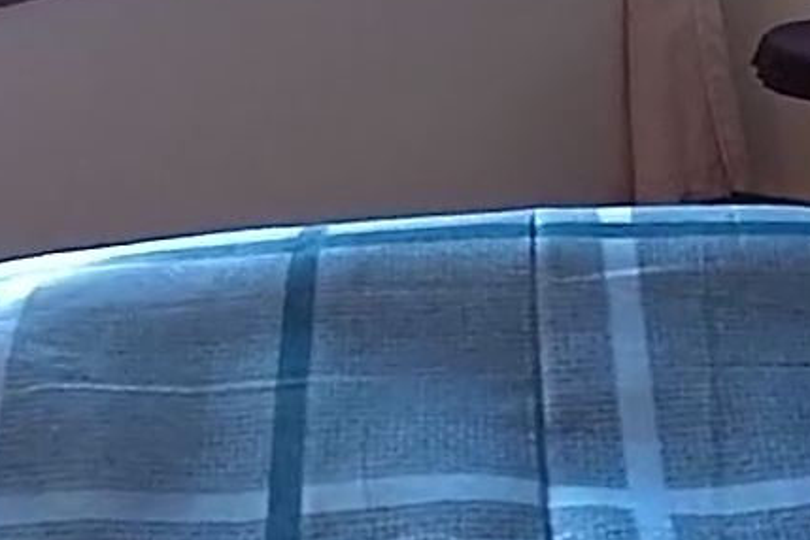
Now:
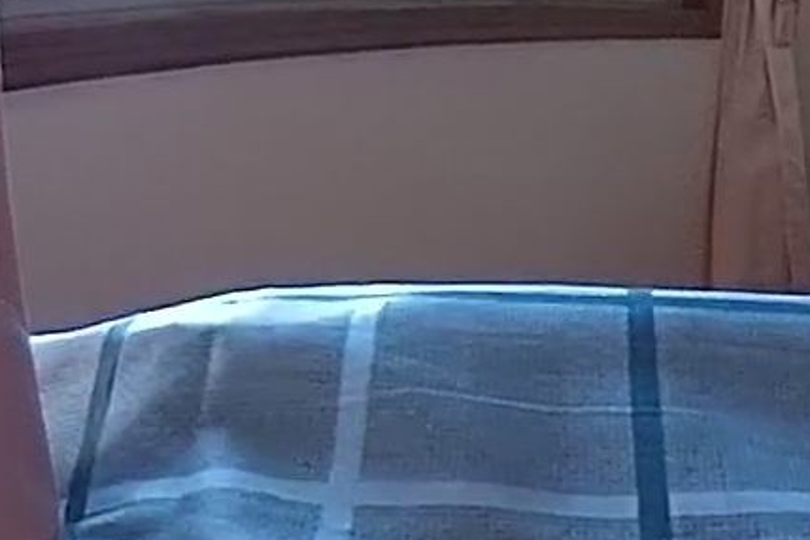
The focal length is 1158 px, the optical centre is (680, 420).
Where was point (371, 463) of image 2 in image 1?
[1, 476]
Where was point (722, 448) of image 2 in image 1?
[375, 422]
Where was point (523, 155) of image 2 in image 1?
[413, 41]
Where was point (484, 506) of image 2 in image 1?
[106, 517]
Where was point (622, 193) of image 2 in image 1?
[527, 68]
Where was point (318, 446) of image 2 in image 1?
out of view
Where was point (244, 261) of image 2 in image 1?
[114, 188]
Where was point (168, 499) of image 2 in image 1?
out of view
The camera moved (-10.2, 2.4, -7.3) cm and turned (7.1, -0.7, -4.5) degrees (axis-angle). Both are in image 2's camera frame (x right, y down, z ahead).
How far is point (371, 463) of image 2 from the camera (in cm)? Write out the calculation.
Same point in image 1: (1, 476)
Lens distortion: too large to triangulate
Depth ≈ 38.3 cm
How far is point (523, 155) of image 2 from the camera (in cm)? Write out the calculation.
Same point in image 1: (413, 41)
Lens distortion: too large to triangulate
Depth ≈ 186.9 cm
